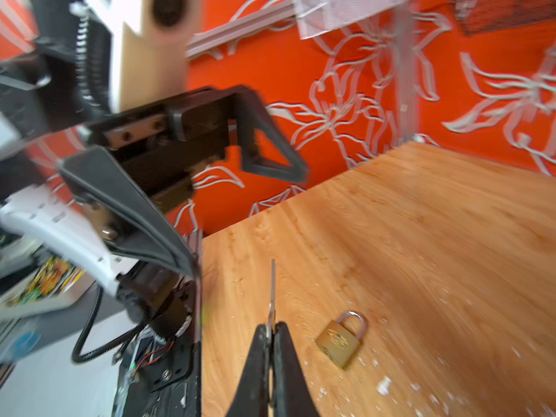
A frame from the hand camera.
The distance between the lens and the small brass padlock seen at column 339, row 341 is 32 cm.
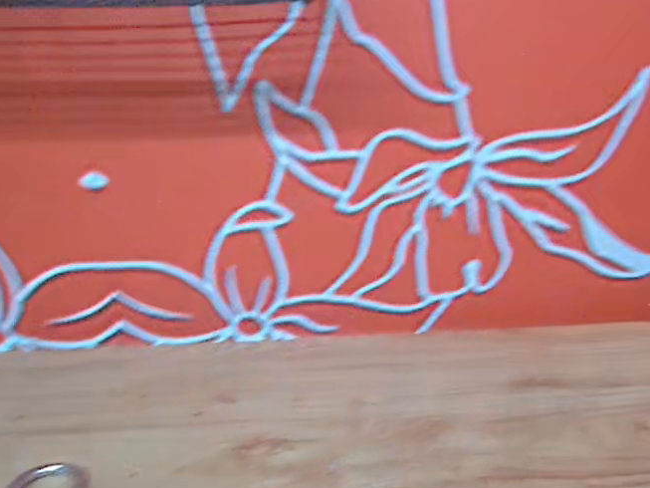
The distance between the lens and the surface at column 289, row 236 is 61 cm.
